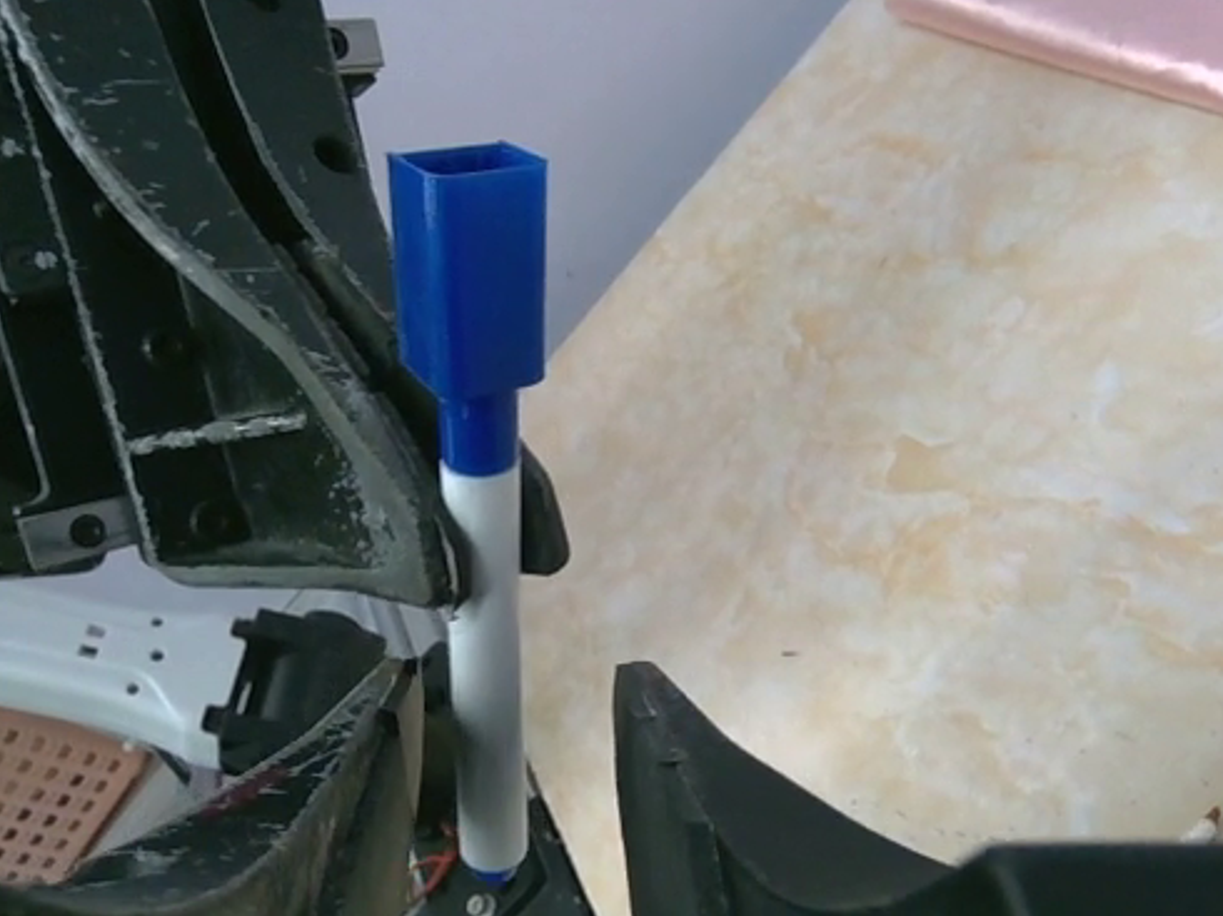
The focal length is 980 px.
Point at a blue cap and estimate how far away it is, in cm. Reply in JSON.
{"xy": [465, 203], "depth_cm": 9.3}
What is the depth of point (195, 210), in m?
0.138
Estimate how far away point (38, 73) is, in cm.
14.1
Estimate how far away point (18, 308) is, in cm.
16.2
